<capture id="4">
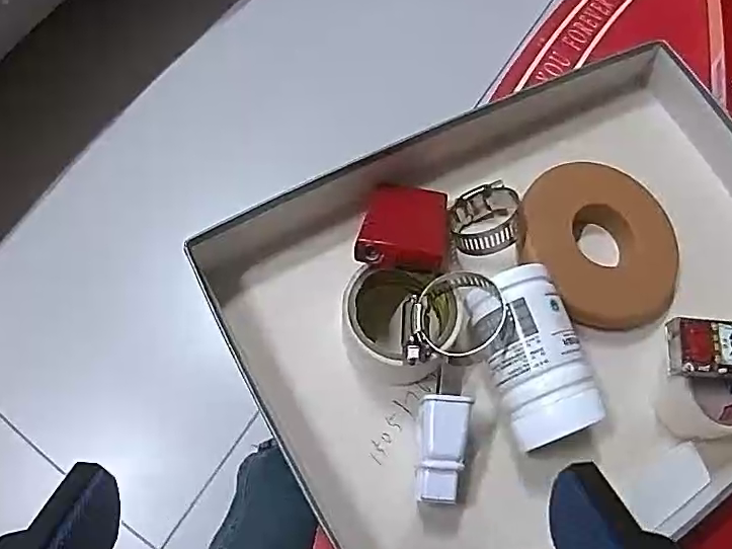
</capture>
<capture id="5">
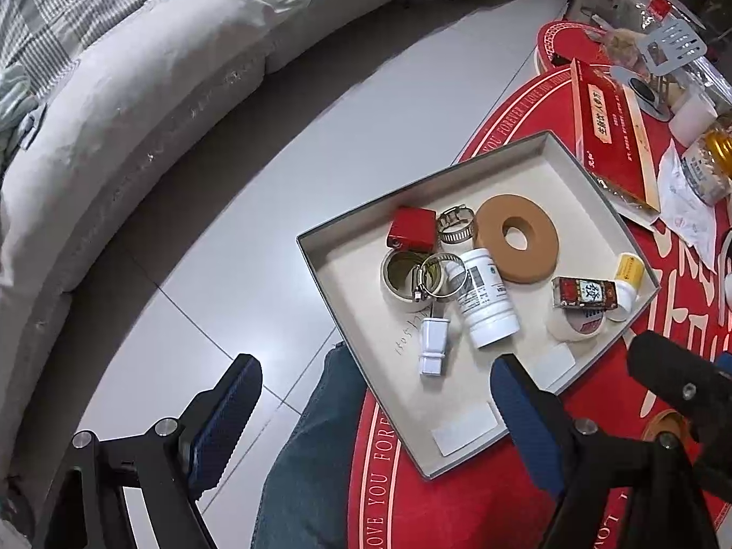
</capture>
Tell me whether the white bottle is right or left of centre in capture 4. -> right
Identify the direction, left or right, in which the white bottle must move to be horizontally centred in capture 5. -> left
